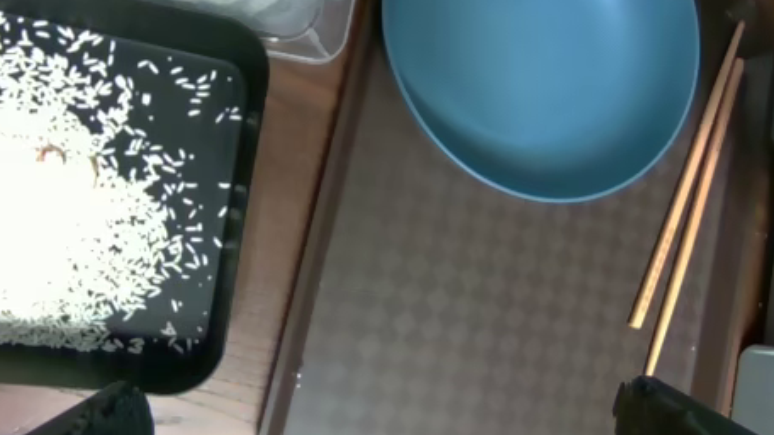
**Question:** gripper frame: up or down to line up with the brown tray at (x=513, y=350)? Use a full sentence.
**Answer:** In gripper coordinates, the vertical direction toward the brown tray at (x=513, y=350) is down.

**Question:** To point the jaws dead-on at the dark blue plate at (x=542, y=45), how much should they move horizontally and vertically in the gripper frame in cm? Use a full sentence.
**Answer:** Before approaching the dark blue plate at (x=542, y=45), the arm must first move 10.7 centimeters right and 1.2 centimeters up.

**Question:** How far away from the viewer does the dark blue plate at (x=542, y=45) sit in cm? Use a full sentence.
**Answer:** In this image, the depth of the dark blue plate at (x=542, y=45) is roughly 36.3 centimeters.

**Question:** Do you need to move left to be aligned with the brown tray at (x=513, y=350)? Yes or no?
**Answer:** No.

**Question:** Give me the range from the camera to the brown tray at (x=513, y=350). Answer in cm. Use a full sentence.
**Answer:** Measured from the camera, the brown tray at (x=513, y=350) is 35.0 centimeters away.

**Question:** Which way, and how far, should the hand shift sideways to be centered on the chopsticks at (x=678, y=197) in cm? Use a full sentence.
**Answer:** Lining my fingers up with the chopsticks at (x=678, y=197) takes a sideways move of 20.9 centimeters right.

